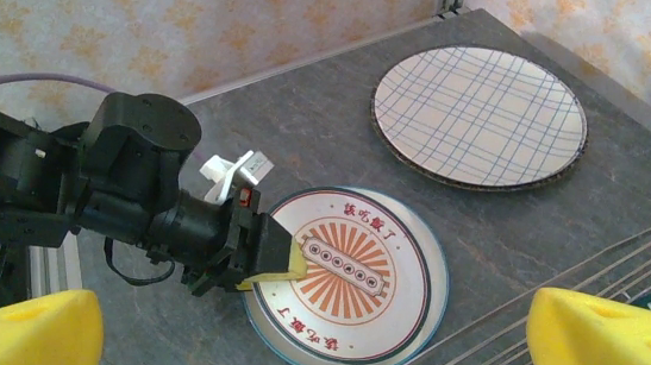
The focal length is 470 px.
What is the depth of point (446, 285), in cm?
44.4
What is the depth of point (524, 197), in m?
0.535
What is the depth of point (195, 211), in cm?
37.4
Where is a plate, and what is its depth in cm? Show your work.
Pixel: (479, 117)
Opposite edges: (373, 97), (586, 139)
Span in pixels = sqrt((586 - 373)^2 + (139 - 97)^2) = 217 px
Real span ≈ 25.9 cm
Depth = focal length * real span / span in pixels = 470 * 25.9 / 217 = 56.1 cm
